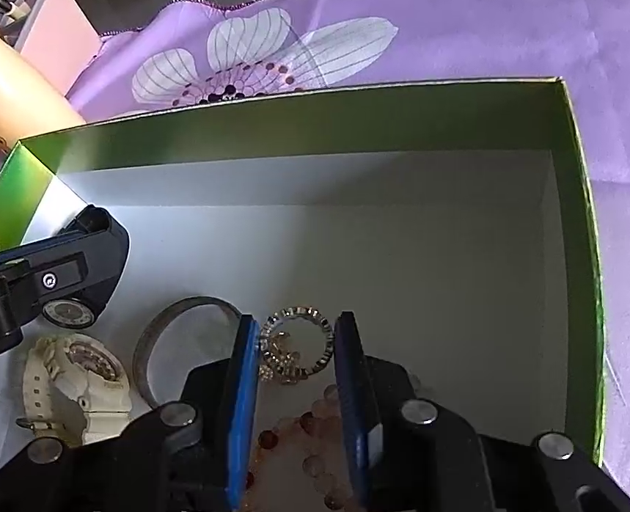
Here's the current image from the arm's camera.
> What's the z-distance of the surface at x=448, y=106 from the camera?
0.145 m
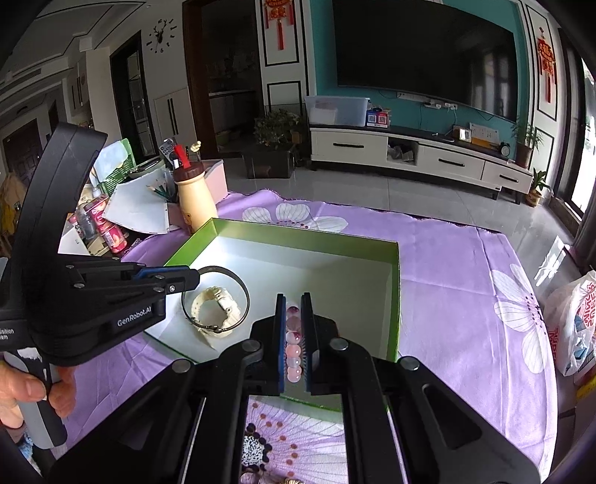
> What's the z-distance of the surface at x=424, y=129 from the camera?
1.573 m
